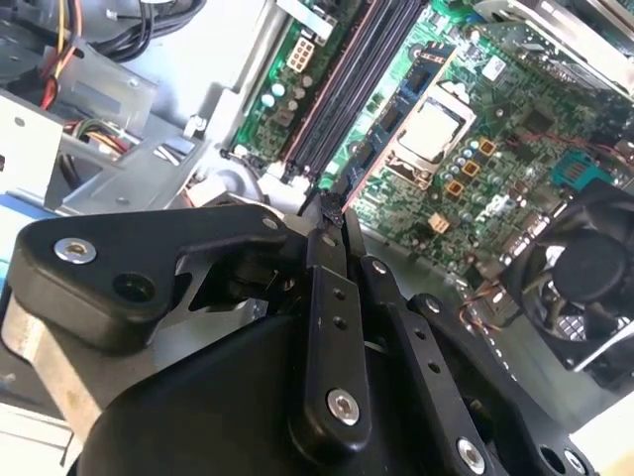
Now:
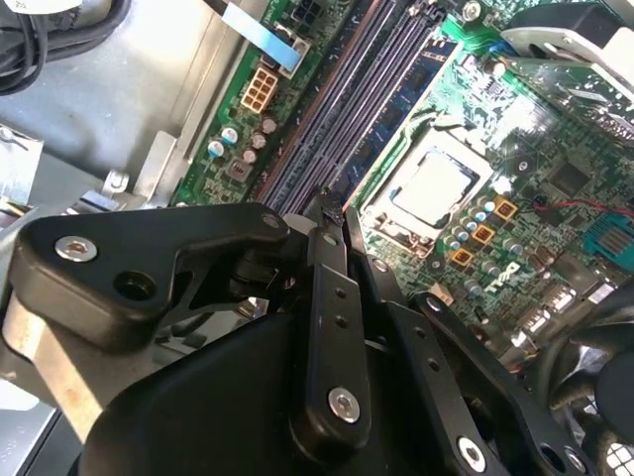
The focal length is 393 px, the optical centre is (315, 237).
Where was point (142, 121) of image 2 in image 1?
[210, 84]
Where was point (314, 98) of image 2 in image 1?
[339, 61]
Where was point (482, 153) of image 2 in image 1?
[467, 102]
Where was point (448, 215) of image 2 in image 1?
[442, 153]
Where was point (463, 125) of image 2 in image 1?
[451, 80]
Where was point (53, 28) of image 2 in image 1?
[157, 14]
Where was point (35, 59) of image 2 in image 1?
[144, 35]
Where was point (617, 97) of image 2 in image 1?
[546, 44]
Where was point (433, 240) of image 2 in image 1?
[431, 174]
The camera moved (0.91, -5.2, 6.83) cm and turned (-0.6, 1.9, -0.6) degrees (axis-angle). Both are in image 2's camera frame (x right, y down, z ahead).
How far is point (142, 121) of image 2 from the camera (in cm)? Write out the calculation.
Match in image 1: (210, 84)
Lens distortion: small
Corrected for the turn = (210, 84) rotated by (0.6, -1.9, 0.6) degrees = (197, 77)
Shift in x = 197 - 142 = 55 px
Pixels from centre = 197 - 315 = -118 px
Depth = (focal length * move right - pixels from centre * move ahead) / shift = (393 * 0.91 - (-118) * 6.83) / 55 = (357.63 - (-805.94)) / 55 = 1163.57 / 55 = 21.2 cm
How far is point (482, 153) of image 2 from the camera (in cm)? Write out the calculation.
Match in image 1: (467, 102)
Lens distortion: small
Corrected for the turn = (467, 102) rotated by (0.6, -1.9, 0.6) degrees = (454, 101)
Shift in y = 101 - 153 = -52 px
Pixels from centre = 101 - 237 = -136 px
Depth = (focal length * move down - pixels from centre * move ahead) / shift = (393 * (-5.2) - (-136) * 6.83) / (-52) = (-2043.6 - (-928.88)) / (-52) = -1114.72 / (-52) = 21.4 cm
